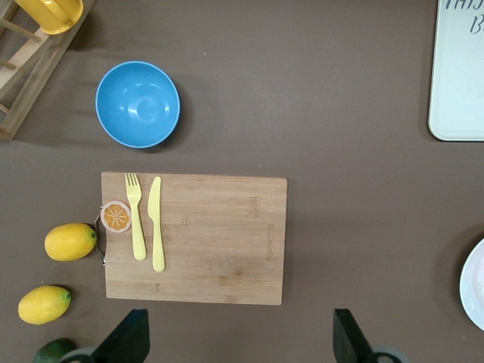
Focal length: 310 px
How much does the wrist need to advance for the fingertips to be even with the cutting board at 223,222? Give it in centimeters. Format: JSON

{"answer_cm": 39.7}

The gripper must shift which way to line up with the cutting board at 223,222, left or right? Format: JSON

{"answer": "left"}

